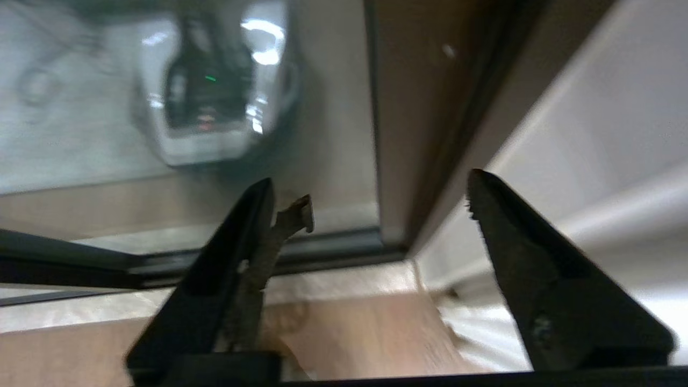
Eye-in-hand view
The distance from the camera to point column 151, row 301 is 140 cm.
